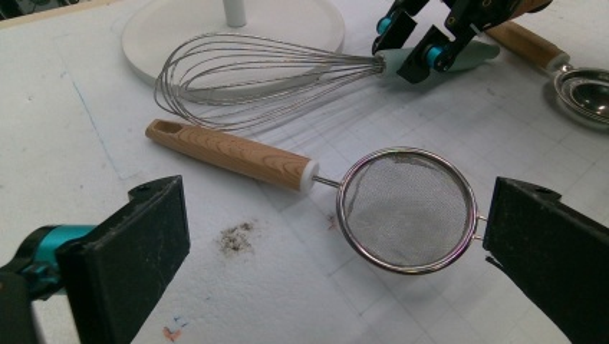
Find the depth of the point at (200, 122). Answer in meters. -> 0.228m.
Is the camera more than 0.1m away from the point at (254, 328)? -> Yes.
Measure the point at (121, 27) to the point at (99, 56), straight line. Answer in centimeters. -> 5.2cm.
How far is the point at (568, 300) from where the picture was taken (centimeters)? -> 6.7cm.
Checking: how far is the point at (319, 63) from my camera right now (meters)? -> 0.263m.
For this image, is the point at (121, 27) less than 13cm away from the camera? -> No.
